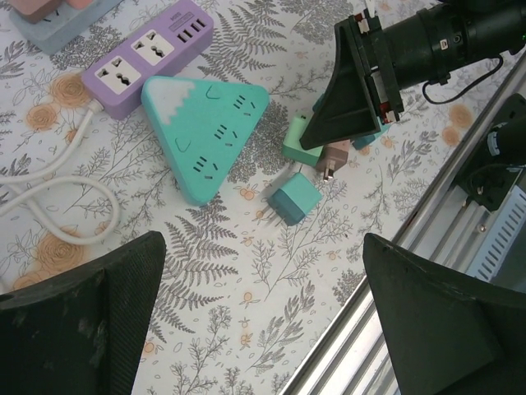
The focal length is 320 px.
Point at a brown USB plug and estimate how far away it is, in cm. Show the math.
Pixel: (334, 154)
Edges: (322, 153), (344, 163)
Span in pixels = √((344 − 322)² + (163 − 153)²) = 24 px
Real span ≈ 2.7 cm
Distance from the camera = focal length × real span / span in pixels = 320 × 2.7 / 24 = 36.0 cm
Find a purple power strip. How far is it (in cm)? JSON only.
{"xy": [159, 49], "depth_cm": 34.8}
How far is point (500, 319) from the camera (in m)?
0.062
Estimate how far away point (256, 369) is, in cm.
32.5
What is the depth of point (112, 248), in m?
0.320
